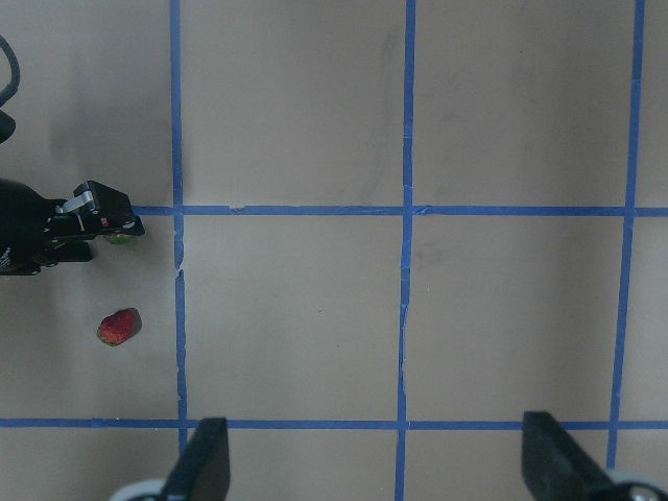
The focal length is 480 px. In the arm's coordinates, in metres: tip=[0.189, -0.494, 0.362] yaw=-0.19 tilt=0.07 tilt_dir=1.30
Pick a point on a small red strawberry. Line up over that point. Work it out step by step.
Small red strawberry: pixel (121, 326)
Going straight down, the gripper lands at: (348, 293)
Error right in the picture ≈ -0.238 m
Error up in the picture ≈ -0.027 m
Picture right, in the arm's axes = (cos(yaw), sin(yaw)) = (cos(-0.19), sin(-0.19)) = (0.982, -0.189)
Picture up, in the arm's axes = (-sin(yaw), cos(yaw)) = (0.189, 0.982)
Move = error right · picture right + error up · picture up = -0.238 · (0.982, -0.189) + (-0.027) · (0.189, 0.982) = (-0.239, 0.018) m
Goal = tip + move = (0.189, -0.494) + (-0.239, 0.018) = (-0.050, -0.476) m
Distance to move = √((-0.239)² + 0.018²) = 0.240 m
Lined up already (within 0.02 m)? 0.240 ≥ 0.02, so no
